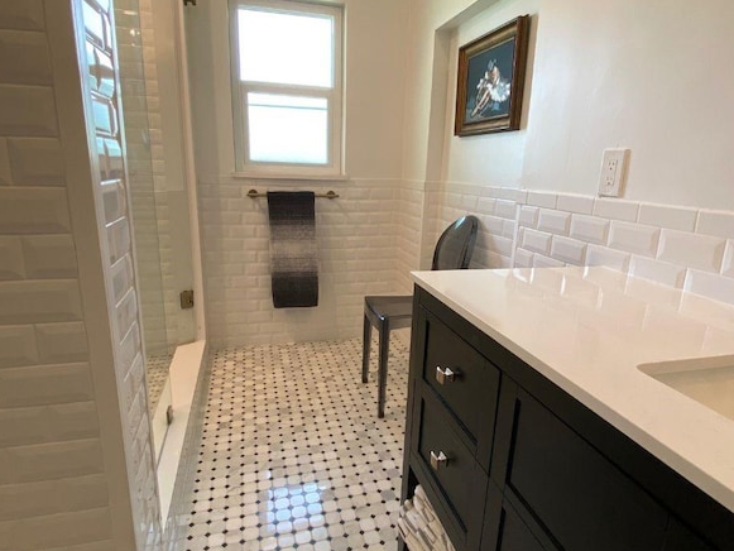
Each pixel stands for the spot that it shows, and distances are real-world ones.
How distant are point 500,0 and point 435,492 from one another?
1981mm

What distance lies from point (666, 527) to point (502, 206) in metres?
1.63

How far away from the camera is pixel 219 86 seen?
7.81ft

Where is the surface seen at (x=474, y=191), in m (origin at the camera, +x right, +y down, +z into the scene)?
(0.54, -0.43, 2.16)

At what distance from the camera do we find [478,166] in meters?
2.15

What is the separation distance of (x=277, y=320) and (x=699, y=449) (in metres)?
2.58

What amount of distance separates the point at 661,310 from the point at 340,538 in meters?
1.17

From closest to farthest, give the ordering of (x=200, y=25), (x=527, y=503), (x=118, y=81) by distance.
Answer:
(x=527, y=503)
(x=118, y=81)
(x=200, y=25)

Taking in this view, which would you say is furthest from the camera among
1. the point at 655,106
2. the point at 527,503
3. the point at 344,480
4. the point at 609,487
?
the point at 344,480

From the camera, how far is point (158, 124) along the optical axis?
217cm

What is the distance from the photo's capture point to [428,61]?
2.39 metres

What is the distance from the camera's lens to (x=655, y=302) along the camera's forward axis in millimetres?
936

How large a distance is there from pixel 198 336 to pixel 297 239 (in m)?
0.82

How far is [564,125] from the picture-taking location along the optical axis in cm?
133

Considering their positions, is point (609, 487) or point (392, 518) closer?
point (609, 487)

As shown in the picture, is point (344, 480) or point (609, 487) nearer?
point (609, 487)

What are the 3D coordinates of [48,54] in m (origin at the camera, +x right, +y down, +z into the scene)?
(-0.46, -0.32, 0.62)

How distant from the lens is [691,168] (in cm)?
97

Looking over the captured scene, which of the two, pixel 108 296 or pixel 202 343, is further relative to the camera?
pixel 202 343

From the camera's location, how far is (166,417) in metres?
1.70

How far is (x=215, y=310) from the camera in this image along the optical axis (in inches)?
107

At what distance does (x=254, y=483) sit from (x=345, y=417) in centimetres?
55

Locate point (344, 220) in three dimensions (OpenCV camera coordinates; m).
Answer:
(-0.15, -0.36, 2.78)
